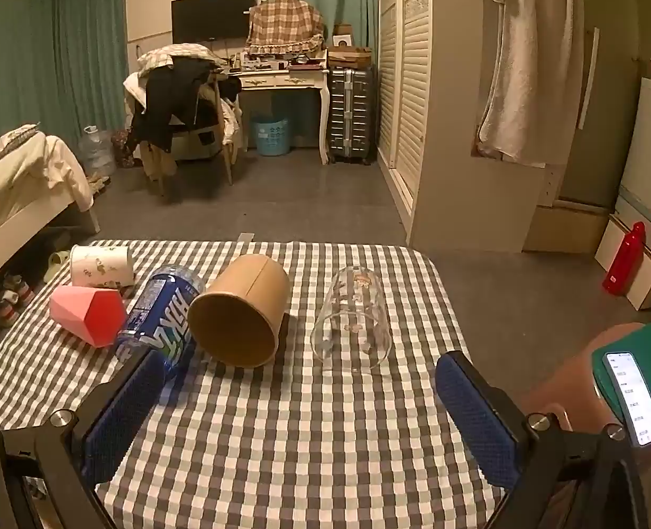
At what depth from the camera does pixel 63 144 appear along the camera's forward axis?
1.156m

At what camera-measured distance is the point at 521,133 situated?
1045 millimetres

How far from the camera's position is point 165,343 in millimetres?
257

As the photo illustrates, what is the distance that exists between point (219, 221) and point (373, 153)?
1.404 meters

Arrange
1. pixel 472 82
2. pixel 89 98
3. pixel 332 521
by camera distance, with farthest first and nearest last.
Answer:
pixel 89 98, pixel 472 82, pixel 332 521

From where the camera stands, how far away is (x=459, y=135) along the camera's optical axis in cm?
114.3

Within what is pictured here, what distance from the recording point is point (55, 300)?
286 millimetres

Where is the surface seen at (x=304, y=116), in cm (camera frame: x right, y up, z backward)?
(-15.7, 121.8, -249.6)

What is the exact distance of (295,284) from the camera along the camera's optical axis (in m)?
0.419

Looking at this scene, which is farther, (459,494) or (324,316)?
(324,316)

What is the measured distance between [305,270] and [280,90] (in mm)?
2448

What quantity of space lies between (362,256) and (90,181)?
8.018ft

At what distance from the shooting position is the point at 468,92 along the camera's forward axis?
1040 millimetres

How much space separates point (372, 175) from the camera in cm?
223.5

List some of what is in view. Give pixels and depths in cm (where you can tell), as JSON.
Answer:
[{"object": "phone", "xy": [632, 398]}, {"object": "white flowered cup", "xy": [102, 266], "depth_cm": 34.8}, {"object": "checked table", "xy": [291, 451], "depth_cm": 23.7}, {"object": "brown paper cup", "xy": [241, 311]}, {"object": "pink faceted cup", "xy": [89, 315], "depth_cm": 27.0}, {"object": "blue bottle", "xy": [162, 319], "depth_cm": 26.7}]

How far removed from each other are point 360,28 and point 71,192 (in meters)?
2.388

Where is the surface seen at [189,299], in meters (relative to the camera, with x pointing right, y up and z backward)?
(-0.137, -0.036, -0.309)

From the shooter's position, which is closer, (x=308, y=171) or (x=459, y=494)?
(x=459, y=494)
